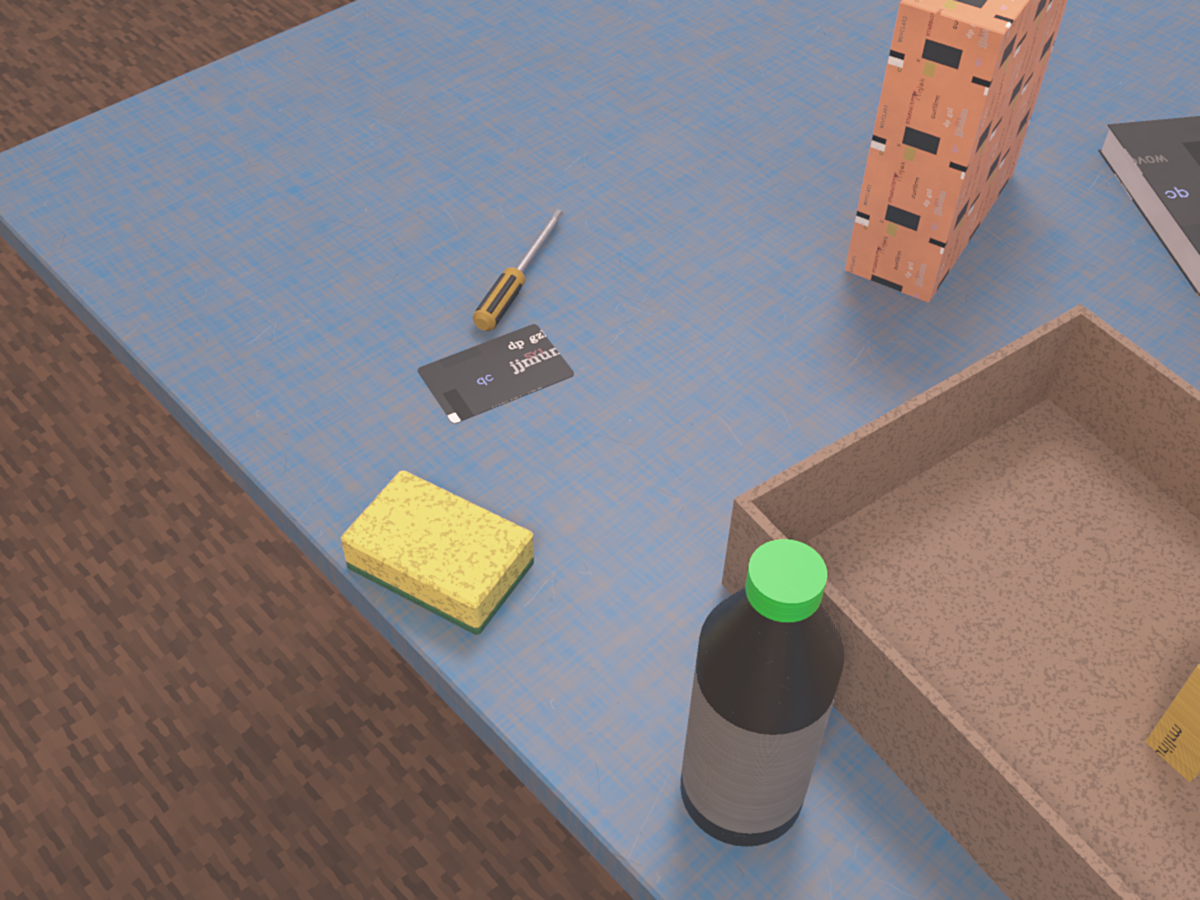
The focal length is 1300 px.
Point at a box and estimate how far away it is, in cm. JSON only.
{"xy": [947, 133], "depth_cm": 77.5}
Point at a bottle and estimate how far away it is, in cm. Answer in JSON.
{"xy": [761, 698], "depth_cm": 51.9}
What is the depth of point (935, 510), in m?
0.748
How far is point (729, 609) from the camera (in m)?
0.526
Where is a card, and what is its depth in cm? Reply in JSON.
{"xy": [494, 373], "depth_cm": 81.8}
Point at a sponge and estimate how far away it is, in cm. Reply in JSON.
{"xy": [439, 551], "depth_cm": 69.2}
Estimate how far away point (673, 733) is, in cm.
65.5
